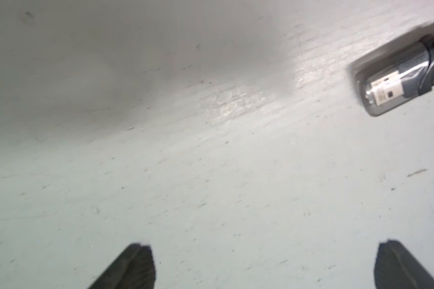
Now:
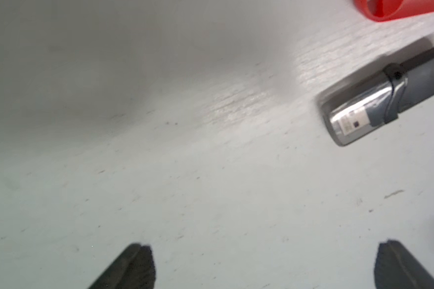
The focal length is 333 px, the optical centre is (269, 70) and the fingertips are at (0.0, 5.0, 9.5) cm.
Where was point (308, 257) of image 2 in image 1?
[327, 235]
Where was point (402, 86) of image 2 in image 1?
out of view
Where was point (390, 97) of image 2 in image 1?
[425, 68]
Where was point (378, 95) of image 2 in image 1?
[414, 66]
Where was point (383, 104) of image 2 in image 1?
[418, 76]
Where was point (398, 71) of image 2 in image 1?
out of view
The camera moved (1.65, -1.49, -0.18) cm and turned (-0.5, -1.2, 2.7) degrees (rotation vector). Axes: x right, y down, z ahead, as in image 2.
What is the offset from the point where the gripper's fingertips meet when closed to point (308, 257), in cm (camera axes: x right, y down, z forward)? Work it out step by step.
In image 1: (327, 235)
Lens distortion: small
Corrected for the turn = (327, 235) rotated by (0.5, 1.2, -2.7) degrees = (342, 229)
Disparity in x = 342 - 308 = 34 px
Pixels from centre = 342 - 269 = 73 px
Depth = (focal length * move right - pixels from centre * move ahead) / disparity = (333 * 1.65 - 73 * (-0.18)) / 34 = (549.45 - (-13.14)) / 34 = 562.59 / 34 = 16.5 cm
Right of the camera: about 1.9 cm
Down from the camera: about 8.7 cm
Offset = (right, down, depth) - fingertips = (1.9, 8.7, 16.5) - (0.0, 5.0, 9.5) = (1.9, 3.7, 7.0) cm
Would closing now pinch that exact spot? no
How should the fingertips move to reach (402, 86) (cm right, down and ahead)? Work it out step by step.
In image 1: out of view, so can't triangulate
Depth by eye: about 12.9 cm
Right of the camera = (x - centre x) * depth / focal length = (402 - 269) * 12.9 / 333 = 5.2 cm
Down from the camera = (y - centre y) * depth / focal length = (86 - 70) * 12.9 / 333 = 0.6 cm
Offset = (right, down, depth) - fingertips = (5.2, 0.6, 12.9) - (0.0, 5.0, 9.5) = (5.2, -4.4, 3.4) cm
Would closing now pinch that exact spot? no
